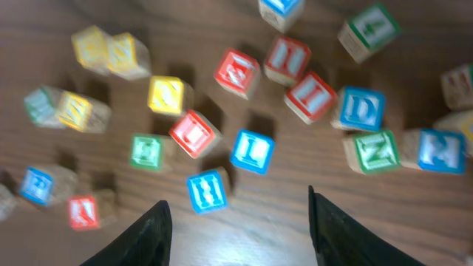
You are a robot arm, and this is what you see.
Tell me how far the end effector's fingertips are from the cube seen at column 253, row 148. In inches, please. A rough figure will do. Answer in a sentence.
Answer:
The cube seen at column 253, row 148 sits 4 inches from the gripper's fingertips.
So if I just push forward from here, do I pass within 0.5 inches of the wooden block seen at column 237, row 74? True or false?
Answer:
false
tcp to the wooden block seen at column 237, row 74 along the approach axis, how far
In inches, please. A rough figure will do. Answer in a sentence.
Answer:
Along where the gripper points, the separation between its tips and the wooden block seen at column 237, row 74 is 5 inches.
